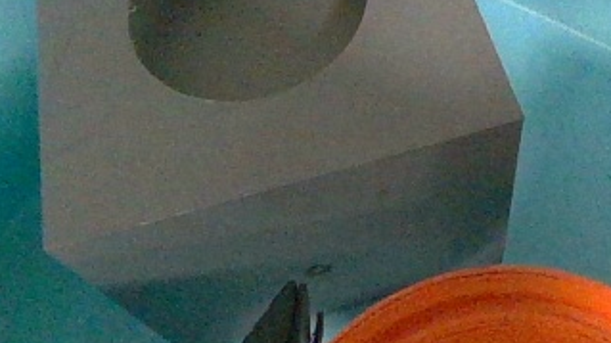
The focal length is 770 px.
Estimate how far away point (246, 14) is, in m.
0.172
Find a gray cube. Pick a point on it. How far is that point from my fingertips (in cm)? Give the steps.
Where the fingertips would meet: at (440, 295), depth ≈ 10.0 cm
Gray cube: at (278, 100), depth ≈ 15.0 cm
Forward = object depth - fingertip depth = 15.0 - 10.0 = 5.0 cm
Right of the fingertips ≈ -2.8 cm
Down from the fingertips ≈ -2.7 cm
Straight-line distance = √(forward² + right² + down²) = √(5.0² + (-2.8)² + (-2.7)²) = 6.3 cm
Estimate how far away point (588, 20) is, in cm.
24.7
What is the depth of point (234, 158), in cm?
14.4
